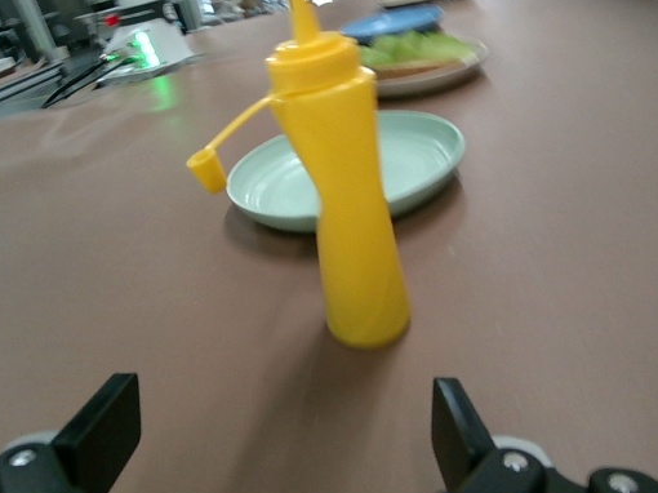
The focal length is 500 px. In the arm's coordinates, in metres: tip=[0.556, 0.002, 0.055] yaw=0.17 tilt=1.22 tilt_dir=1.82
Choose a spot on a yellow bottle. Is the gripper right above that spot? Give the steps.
Yellow bottle: pixel (321, 100)
Spot straight below the gripper: (326, 490)
Gap right in the image: about 0.027 m
Gap up in the image: about 0.073 m
Image right, in the arm's axes = (cos(yaw), sin(yaw)) = (cos(0.17), sin(0.17)) = (0.986, 0.169)
Image up, in the arm's axes = (-sin(yaw), cos(yaw)) = (-0.169, 0.986)
Move = gap right * image right + gap up * image up = 0.027 * (0.986, 0.169) + 0.073 * (-0.169, 0.986) = (0.014, 0.077) m
New position = tip + move = (0.556, 0.002) + (0.014, 0.077) = (0.570, 0.079) m
Length of the move = sqrt(0.014^2 + 0.077^2) = 0.078 m
Lined up (within 0.02 m)? 0.078 >= 0.02, so no
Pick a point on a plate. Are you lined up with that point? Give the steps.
Plate: pixel (421, 145)
Spot straight below the gripper: (326, 490)
Gap right in the image: about 0.093 m
Gap up in the image: about 0.300 m
Image right, in the arm's axes = (cos(yaw), sin(yaw)) = (cos(0.17), sin(0.17)) = (0.986, 0.169)
Image up, in the arm's axes = (-sin(yaw), cos(yaw)) = (-0.169, 0.986)
Move = gap right * image right + gap up * image up = 0.093 * (0.986, 0.169) + 0.300 * (-0.169, 0.986) = (0.041, 0.312) m
New position = tip + move = (0.556, 0.002) + (0.041, 0.312) = (0.597, 0.314) m
Length of the move = sqrt(0.041^2 + 0.312^2) = 0.315 m
Lined up (within 0.02 m)? 0.315 >= 0.02, so no
